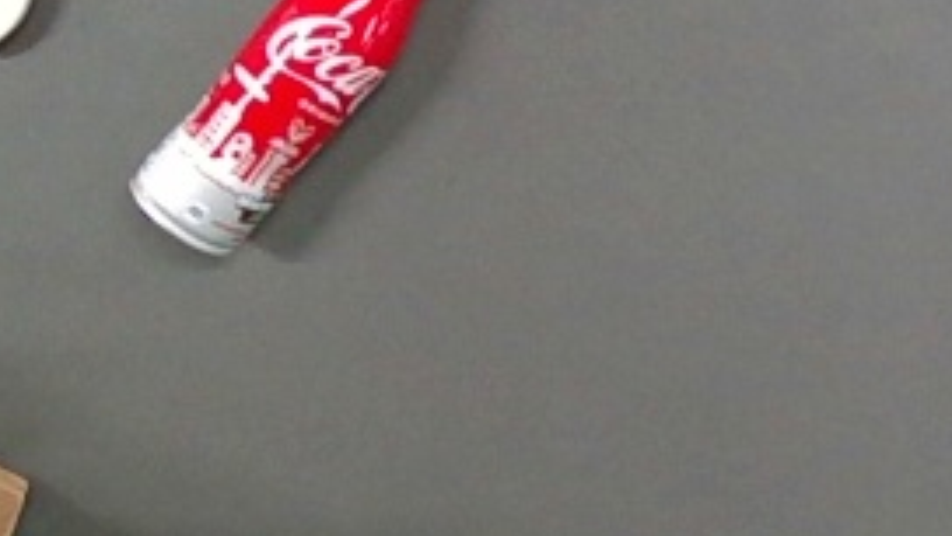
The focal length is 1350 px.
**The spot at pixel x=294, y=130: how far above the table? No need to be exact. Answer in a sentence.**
Its height is 5 cm.

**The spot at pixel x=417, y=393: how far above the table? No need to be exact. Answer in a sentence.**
It's 0 cm up.

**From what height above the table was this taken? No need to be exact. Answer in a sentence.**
It's 60 cm up.

